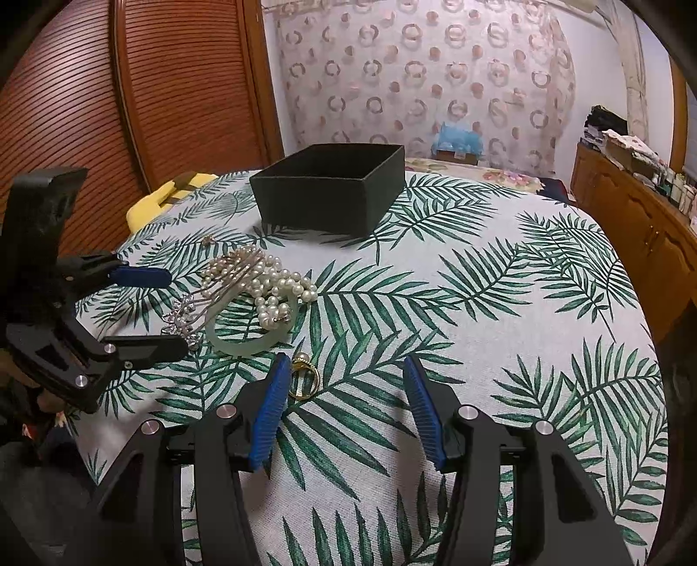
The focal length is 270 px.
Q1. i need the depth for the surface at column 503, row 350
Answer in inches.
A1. 5.5 in

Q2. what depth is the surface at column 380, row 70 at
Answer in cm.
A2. 148.4 cm

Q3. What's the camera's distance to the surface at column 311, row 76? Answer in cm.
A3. 165.3 cm

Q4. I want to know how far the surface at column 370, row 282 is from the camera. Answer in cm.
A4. 19.8 cm

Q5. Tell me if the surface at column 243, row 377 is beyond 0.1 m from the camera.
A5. yes

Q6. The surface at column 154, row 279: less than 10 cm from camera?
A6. no

